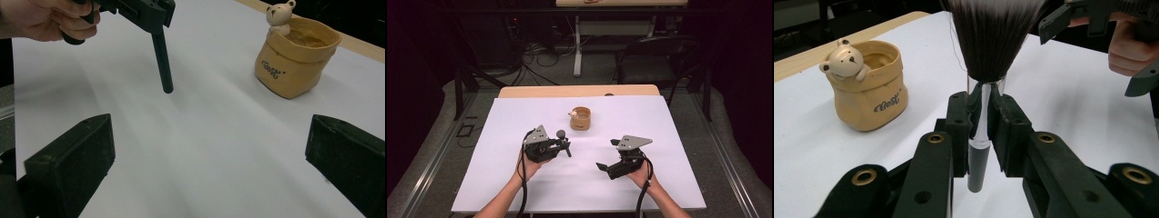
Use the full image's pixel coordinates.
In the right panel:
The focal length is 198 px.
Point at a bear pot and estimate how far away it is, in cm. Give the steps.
Location: (868, 90)
Edge pixels: (834, 93), (902, 67)
Size in pixels = √((902 - 834)² + (93 - 67)²) = 73 px
Actual size ≈ 7.5 cm
Distance = focal length × actual size / size in pixels = 198 × 7.5 / 73 = 20.3 cm
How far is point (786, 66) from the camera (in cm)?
35.0
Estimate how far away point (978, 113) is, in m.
0.089
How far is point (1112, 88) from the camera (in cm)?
34.0
